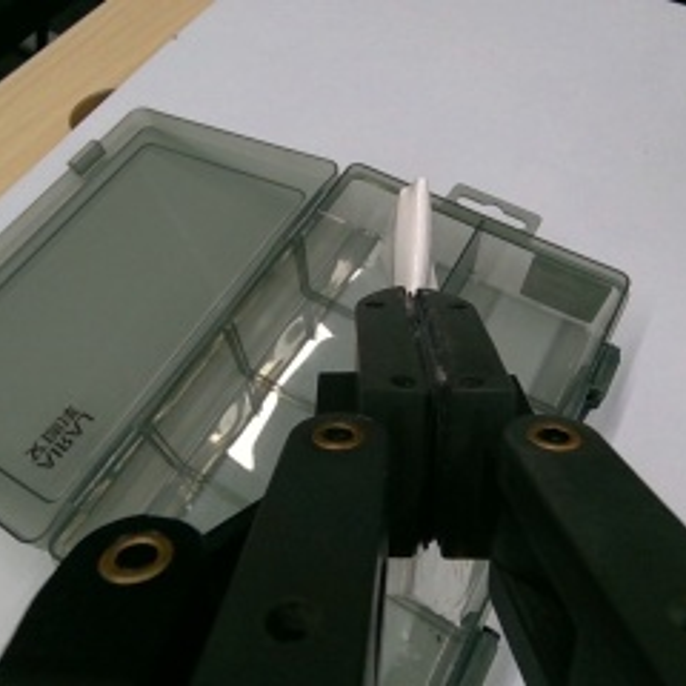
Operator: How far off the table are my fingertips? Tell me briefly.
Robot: The fingertips are 14.5 centimetres off the table.
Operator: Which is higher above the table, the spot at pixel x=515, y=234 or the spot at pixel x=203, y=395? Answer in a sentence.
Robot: Of the spot at pixel x=515, y=234 and the spot at pixel x=203, y=395, the spot at pixel x=515, y=234 is higher.
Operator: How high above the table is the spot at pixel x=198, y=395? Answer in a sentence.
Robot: Relative to the table, the height of the spot at pixel x=198, y=395 is 1.7 centimetres.
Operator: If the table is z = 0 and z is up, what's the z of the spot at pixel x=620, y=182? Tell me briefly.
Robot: The spot at pixel x=620, y=182 is 0.0 centimetres above the table.
